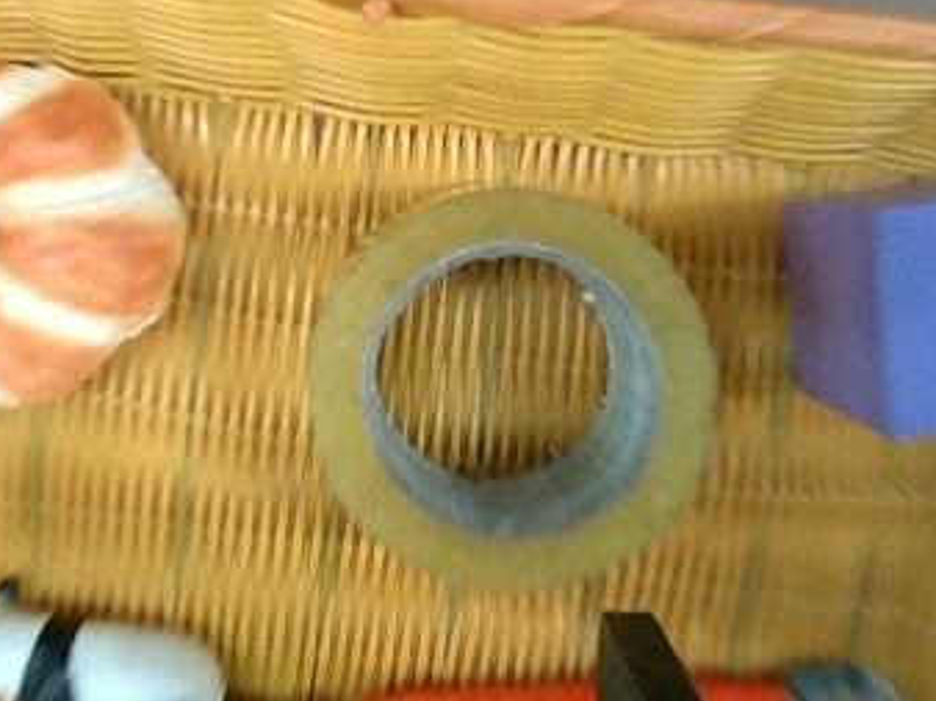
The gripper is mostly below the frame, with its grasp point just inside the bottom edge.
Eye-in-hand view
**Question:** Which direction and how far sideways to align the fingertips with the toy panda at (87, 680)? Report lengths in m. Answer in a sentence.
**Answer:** To line the gripper up with the toy panda at (87, 680), it needs to move 0.069 meters to the left.

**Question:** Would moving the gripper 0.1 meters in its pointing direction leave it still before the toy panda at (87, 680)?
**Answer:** Yes.

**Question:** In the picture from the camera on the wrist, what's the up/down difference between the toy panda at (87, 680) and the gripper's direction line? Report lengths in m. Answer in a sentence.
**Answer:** The gripper's vertical error to the toy panda at (87, 680), expressed in its own frame, is 0.074 meters down.

